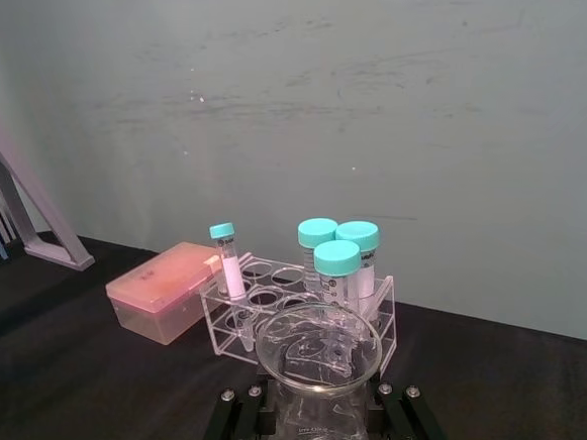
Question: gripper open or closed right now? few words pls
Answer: Partly open, around the beaker

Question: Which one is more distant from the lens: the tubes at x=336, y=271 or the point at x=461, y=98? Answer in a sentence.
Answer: The point at x=461, y=98 lies farther out.

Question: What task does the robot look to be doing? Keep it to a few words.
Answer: Handling a clear beaker

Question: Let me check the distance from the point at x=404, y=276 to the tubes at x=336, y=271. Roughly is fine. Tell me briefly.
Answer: 50 centimetres

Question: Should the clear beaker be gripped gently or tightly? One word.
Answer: Gently

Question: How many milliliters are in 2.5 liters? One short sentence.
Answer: There are 2,500 milliliters in 2.5 liters.

